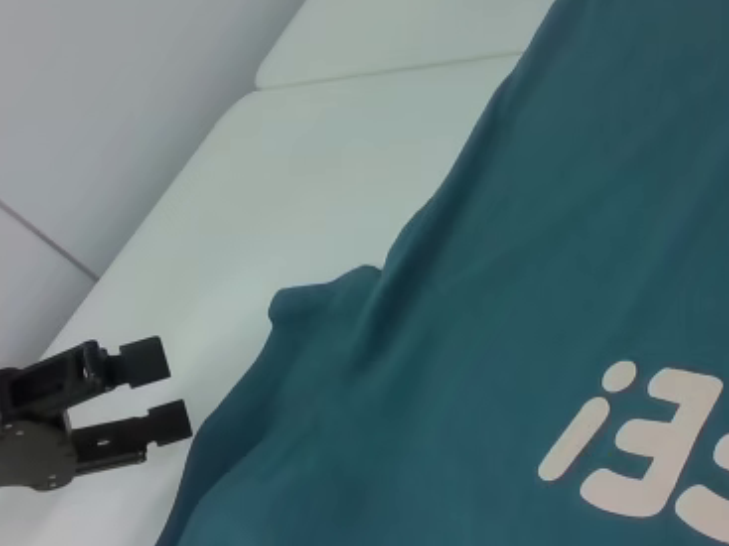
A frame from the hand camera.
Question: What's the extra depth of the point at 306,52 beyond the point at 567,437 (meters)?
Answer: 0.444 m

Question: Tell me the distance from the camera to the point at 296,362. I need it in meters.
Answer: 0.584 m

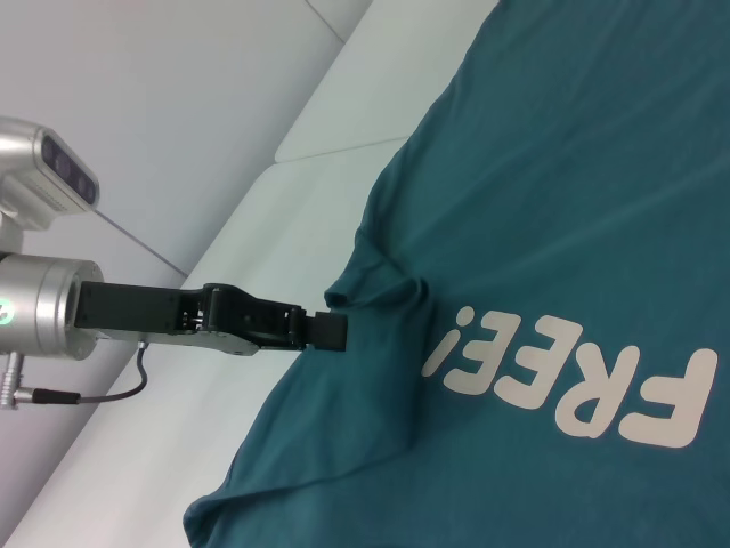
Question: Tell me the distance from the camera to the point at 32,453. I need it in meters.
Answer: 0.804 m

